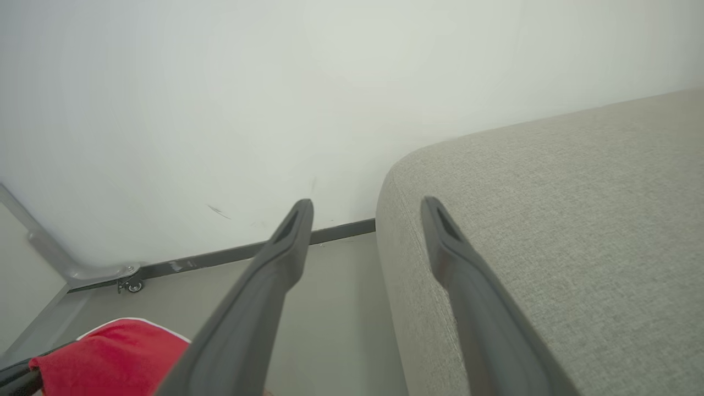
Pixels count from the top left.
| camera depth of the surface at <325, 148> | 64.3cm. |
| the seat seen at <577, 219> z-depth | 20.6cm. |
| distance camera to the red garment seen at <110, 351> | 22.9cm. |
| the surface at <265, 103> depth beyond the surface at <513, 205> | 33.7cm. |
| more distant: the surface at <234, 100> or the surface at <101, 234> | The surface at <101, 234>. |
